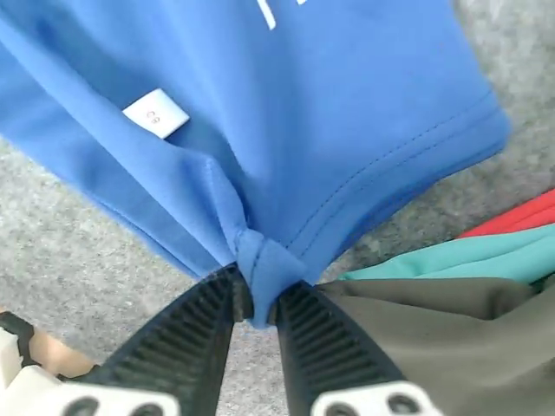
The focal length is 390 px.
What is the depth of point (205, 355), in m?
0.09
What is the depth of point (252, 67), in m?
0.13
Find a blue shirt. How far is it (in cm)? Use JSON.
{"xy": [287, 130], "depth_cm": 14.3}
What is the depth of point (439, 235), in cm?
17.4
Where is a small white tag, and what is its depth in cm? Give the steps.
Location: (156, 112)
Edges: (140, 98), (173, 132)
Span in the image = sqrt((173 - 140)**2 + (132 - 98)**2) = 47 px
Physical span ~ 1.6 cm
Depth = focal length * physical span / span in the image = 390 * 1.6 / 47 = 13.3 cm
